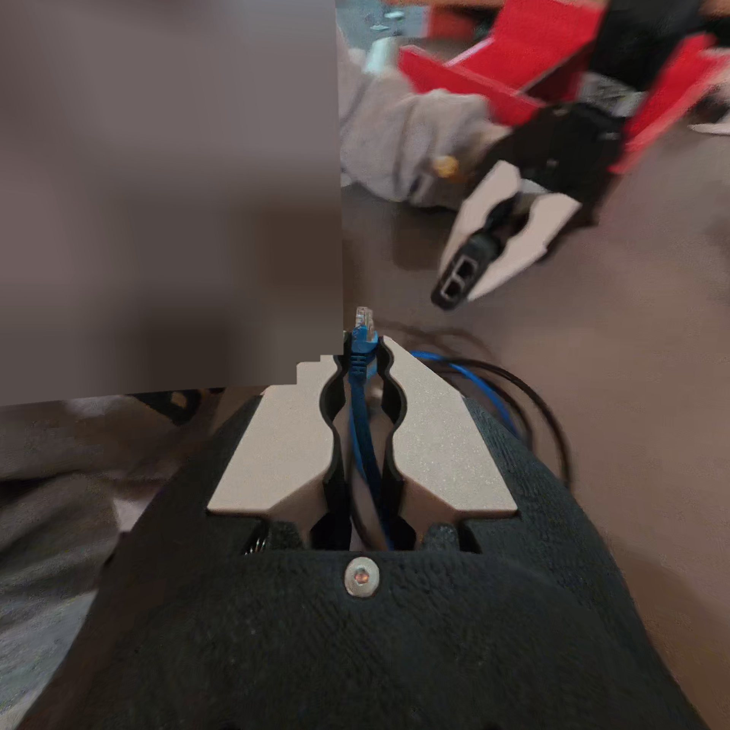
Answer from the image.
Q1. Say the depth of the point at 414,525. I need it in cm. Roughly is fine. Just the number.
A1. 7

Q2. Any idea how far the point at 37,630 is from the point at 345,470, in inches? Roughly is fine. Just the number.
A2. 8

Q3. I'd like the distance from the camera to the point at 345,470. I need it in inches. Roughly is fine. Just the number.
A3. 10

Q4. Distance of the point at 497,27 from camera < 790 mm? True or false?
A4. True

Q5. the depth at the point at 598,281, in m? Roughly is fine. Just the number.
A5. 0.33

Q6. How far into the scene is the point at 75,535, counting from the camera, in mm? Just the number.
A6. 205

